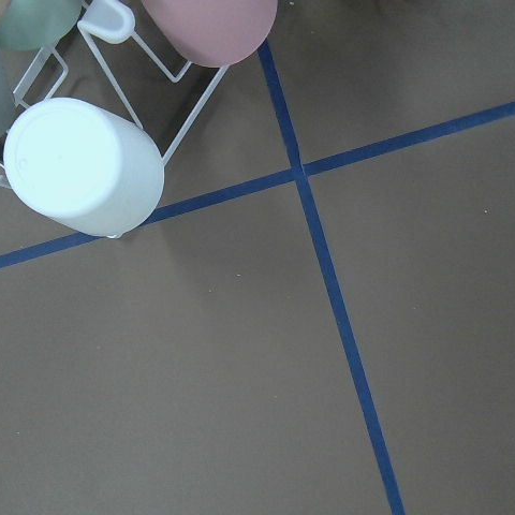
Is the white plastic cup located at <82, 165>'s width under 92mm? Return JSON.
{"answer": true}
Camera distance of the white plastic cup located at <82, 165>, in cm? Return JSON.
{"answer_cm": 23.5}
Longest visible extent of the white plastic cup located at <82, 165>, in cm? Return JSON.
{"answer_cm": 8.7}
